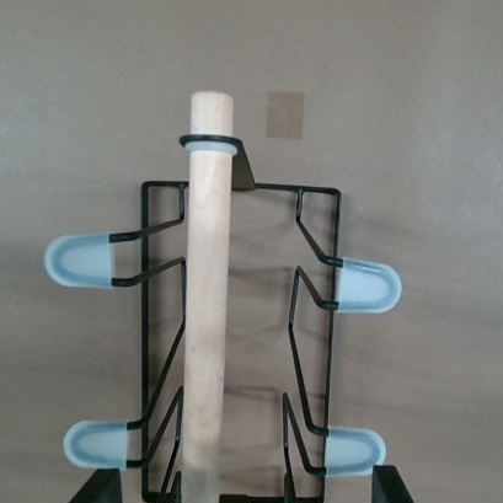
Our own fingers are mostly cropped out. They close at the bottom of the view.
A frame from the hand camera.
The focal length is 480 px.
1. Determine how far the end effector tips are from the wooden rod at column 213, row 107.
12.3 centimetres away.
